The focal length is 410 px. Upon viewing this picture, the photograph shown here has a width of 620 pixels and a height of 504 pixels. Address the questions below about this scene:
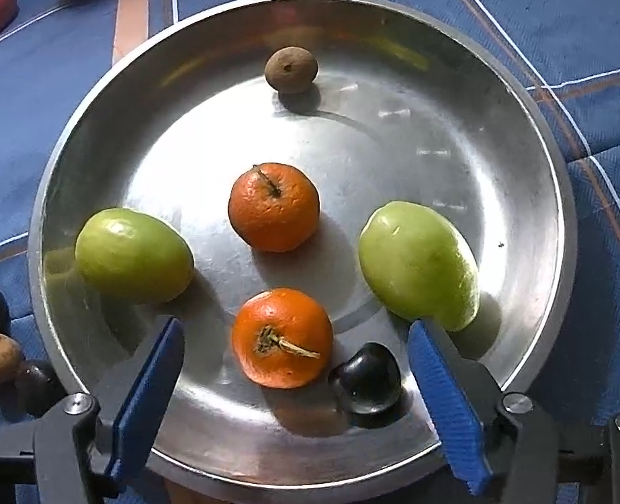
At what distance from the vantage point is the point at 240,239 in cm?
18.2

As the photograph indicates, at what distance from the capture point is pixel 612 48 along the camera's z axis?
0.679ft

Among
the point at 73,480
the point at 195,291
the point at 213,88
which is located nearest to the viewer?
the point at 73,480

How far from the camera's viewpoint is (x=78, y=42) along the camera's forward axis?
0.239 metres

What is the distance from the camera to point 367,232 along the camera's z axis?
14.9cm

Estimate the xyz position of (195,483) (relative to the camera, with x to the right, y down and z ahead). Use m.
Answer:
(-0.037, 0.078, 0.119)

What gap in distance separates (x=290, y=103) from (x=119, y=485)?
189 millimetres

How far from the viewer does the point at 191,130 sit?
0.203 metres

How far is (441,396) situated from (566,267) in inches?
3.19

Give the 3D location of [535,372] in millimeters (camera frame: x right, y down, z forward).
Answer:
(77, 43, 123)

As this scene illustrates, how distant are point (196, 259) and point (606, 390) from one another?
0.647 feet

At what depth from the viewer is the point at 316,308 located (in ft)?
0.476

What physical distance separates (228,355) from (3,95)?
261 mm

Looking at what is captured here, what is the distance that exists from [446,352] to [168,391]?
0.071 m

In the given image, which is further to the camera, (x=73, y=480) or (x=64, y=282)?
(x=64, y=282)

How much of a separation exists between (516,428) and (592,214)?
151mm

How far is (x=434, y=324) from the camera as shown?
11.1cm

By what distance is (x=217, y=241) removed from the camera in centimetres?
18.3

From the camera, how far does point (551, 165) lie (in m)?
0.148

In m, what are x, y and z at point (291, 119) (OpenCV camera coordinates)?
(-0.009, -0.067, 0.202)

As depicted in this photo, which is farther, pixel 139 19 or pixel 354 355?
pixel 139 19

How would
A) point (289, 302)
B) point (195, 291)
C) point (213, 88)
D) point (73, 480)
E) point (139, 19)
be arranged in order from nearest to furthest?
1. point (73, 480)
2. point (289, 302)
3. point (195, 291)
4. point (213, 88)
5. point (139, 19)

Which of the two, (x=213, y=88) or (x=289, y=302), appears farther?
(x=213, y=88)
